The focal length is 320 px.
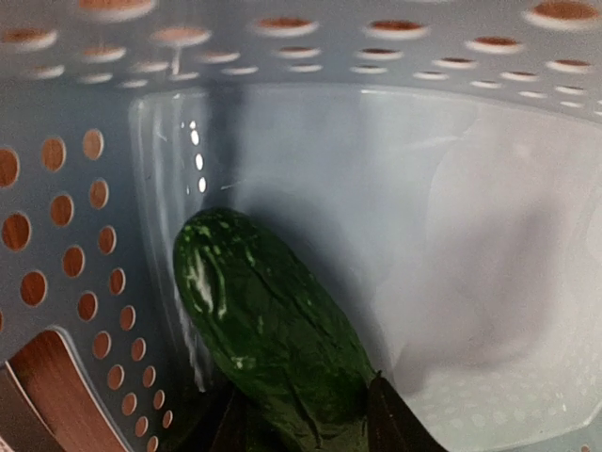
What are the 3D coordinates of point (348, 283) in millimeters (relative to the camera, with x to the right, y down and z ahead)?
(15, 21, 108)

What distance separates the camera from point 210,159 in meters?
0.096

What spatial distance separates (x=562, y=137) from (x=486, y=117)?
33 millimetres

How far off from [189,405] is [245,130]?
0.120m

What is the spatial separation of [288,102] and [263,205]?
33 mm

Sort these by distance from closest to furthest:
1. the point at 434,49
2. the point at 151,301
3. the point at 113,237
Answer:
1. the point at 434,49
2. the point at 113,237
3. the point at 151,301

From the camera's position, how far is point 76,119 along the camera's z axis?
6.1 centimetres

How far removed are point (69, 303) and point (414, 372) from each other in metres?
0.129

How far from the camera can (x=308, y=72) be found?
0.072 m

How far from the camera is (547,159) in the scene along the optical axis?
8.6 cm

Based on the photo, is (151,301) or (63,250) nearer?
(63,250)

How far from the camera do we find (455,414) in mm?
132

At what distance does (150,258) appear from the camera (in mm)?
103

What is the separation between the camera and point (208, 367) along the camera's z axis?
0.414 ft

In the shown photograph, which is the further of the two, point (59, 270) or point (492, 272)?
point (492, 272)

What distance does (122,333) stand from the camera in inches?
3.50

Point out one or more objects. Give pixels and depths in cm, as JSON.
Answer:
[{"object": "glossy green toy cucumber", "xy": [274, 330], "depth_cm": 7.5}]

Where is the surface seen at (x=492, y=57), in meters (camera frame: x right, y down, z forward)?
(0.035, -0.031, 0.048)
